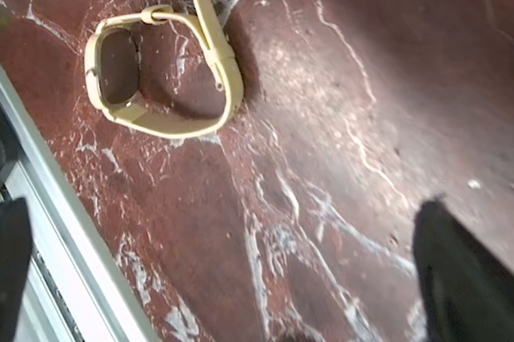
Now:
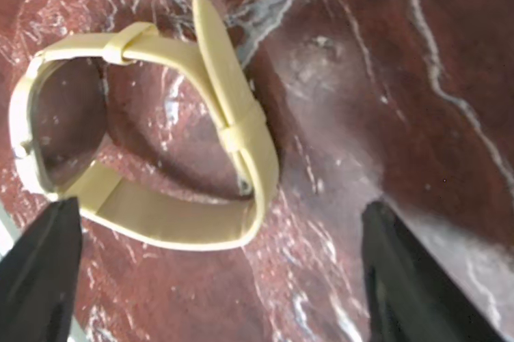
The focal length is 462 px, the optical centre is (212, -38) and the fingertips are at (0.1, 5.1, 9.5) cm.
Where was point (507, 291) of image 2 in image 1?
[366, 136]
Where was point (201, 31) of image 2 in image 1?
[197, 1]
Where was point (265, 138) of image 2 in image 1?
[234, 66]
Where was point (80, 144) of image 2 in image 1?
[123, 96]
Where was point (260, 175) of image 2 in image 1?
[229, 81]
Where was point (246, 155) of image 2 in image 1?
[220, 67]
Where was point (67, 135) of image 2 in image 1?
[115, 89]
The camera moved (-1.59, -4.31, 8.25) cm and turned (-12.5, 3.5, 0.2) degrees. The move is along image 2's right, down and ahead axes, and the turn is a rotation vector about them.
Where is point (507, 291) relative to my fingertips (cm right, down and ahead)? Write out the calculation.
Match in image 1: (366, 136)
Lens distortion: small
With the camera's turn undone = (366, 136) rotated by (12.5, -3.5, -0.2) degrees = (328, 26)
Parallax in y = 26 - 291 = -265 px
Pixels from centre = 26 - (-38) = 64 px
Depth = (focal length × move down - pixels from centre × move ahead) / parallax = (462 × (-4.31) - 64 × 8.25) / (-265) = (-1991.22 - 528) / (-265) = -2519.22 / (-265) = 9.5 cm
Right of the camera ≈ 6.1 cm
Down from the camera ≈ 6.4 cm
From the fingertips = (right, down, depth) - fingertips = (6.1, 6.4, 9.5) - (0.1, 5.1, 9.5) = (6.0, 1.3, 0.0) cm
Between the fingers? no
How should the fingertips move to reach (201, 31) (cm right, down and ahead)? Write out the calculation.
Match in image 1: (197, 1)
Lens distortion: small
With the camera's turn undone = (197, 1) rotated by (12.5, -3.5, -0.2) degrees = (168, -100)
Parallax in y = -100 - 31 = -131 px
Pixels from centre = -100 - (-38) = -62 px
Depth = (focal length × move down - pixels from centre × move ahead) / parallax = (462 × (-4.31) - (-62) × 8.25) / (-131) = (-1991.22 - (-511.5)) / (-131) = -1479.72 / (-131) = 11.3 cm
Right of the camera = (x - centre x) × depth / focal length = (201 - 212) × 11.3 / 462 = -0.3 cm
Down from the camera = (y - centre y) × depth / focal length = (31 - (-38)) × 11.3 / 462 = 1.7 cm
From the fingertips = (right, down, depth) - fingertips = (-0.3, 1.7, 11.3) - (0.1, 5.1, 9.5) = (-0.4, -3.4, 1.8) cm
Between the fingers? no
